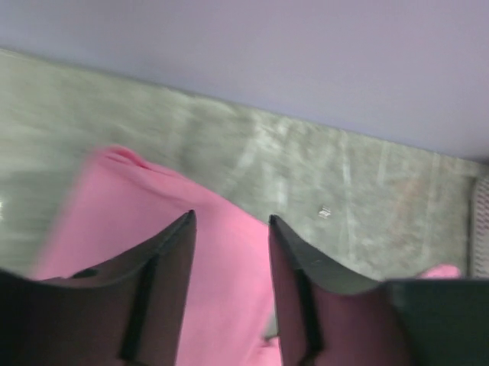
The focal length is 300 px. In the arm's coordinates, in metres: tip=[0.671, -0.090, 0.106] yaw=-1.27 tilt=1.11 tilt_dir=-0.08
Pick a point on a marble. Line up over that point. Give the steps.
Marble: pixel (396, 198)
Spot straight below the gripper: (169, 217)
Gap right in the image ≈ 0.313 m
Gap up in the image ≈ 0.024 m
Image right, in the arm's axes = (cos(yaw), sin(yaw)) = (cos(-1.27), sin(-1.27)) = (0.296, -0.955)
Image up, in the arm's axes = (-sin(yaw), cos(yaw)) = (0.955, 0.296)
Move = gap right × image right + gap up × image up = 0.313 × (0.296, -0.955) + 0.024 × (0.955, 0.296) = (0.116, -0.292) m
Target = tip + move = (0.671, -0.090) + (0.116, -0.292) = (0.787, -0.382) m
Distance to move = √(0.116² + (-0.292)²) = 0.314 m
Lined up to begin with (within 0.02 m)? 0.314 ≥ 0.02, so no
